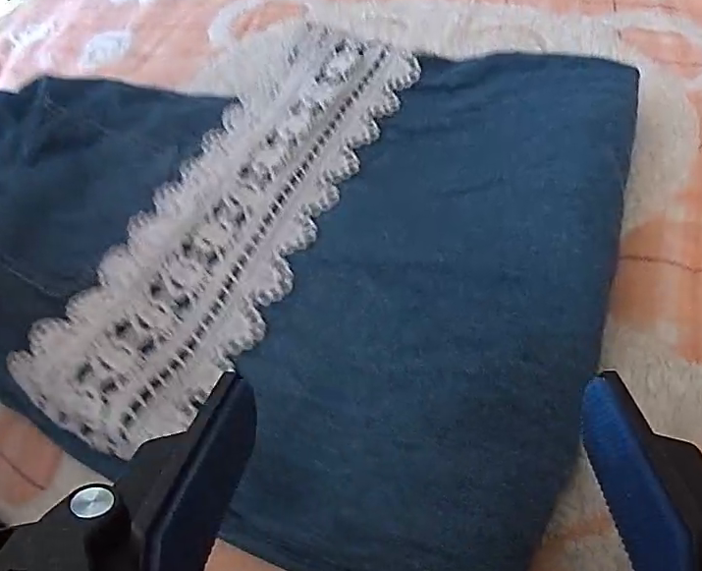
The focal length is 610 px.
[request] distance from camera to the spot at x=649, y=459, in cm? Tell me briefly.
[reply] 8.2 centimeters from the camera.
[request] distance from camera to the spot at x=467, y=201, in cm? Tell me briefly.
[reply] 20.5 centimeters from the camera.
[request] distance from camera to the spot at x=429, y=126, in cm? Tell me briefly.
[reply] 23.3 centimeters from the camera.
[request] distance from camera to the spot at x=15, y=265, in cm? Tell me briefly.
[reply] 23.9 centimeters from the camera.
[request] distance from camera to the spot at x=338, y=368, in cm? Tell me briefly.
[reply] 17.5 centimeters from the camera.
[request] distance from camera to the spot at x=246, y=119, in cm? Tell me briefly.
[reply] 26.0 centimeters from the camera.
